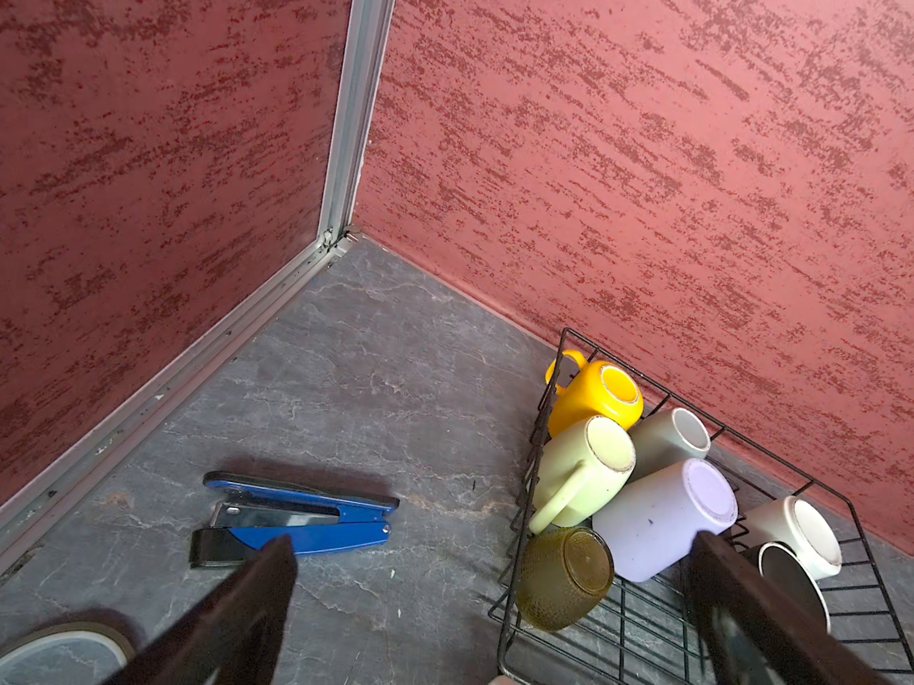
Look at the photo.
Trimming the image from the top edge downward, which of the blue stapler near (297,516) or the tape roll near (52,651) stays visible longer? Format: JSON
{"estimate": "the tape roll"}
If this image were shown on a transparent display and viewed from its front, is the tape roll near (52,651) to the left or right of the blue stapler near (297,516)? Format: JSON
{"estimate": "left"}
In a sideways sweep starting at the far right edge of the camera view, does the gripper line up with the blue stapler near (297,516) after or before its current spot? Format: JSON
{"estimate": "after"}
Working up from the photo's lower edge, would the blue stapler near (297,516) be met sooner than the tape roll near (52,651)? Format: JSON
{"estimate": "no"}
